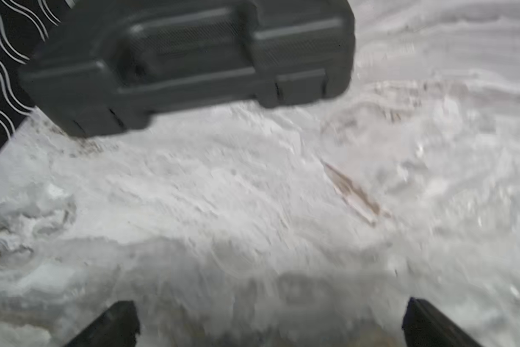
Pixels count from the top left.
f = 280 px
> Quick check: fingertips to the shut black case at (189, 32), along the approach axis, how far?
Still 16.4 cm.
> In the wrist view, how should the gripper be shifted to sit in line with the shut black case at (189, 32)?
Correction is 6.2 cm to the left and 7.1 cm up.
